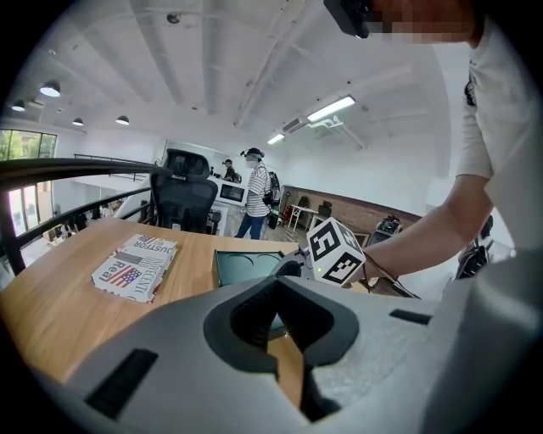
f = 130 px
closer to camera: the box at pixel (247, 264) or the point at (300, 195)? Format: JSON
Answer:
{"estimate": "box at pixel (247, 264)"}
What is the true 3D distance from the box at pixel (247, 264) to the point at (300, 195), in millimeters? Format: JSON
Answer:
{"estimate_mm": 4727}
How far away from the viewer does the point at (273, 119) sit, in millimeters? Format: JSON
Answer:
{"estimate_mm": 3747}
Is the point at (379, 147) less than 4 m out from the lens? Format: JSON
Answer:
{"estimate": true}
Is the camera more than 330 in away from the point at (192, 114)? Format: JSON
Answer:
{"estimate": false}
